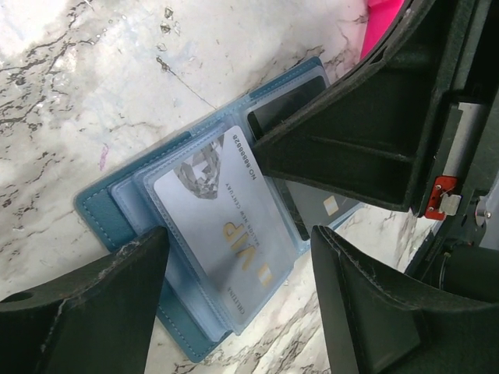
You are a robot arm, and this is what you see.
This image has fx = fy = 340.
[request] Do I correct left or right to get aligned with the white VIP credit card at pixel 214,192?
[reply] Left.
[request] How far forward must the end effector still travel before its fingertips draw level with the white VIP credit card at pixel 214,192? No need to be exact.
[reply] Approximately 0.02 meters.
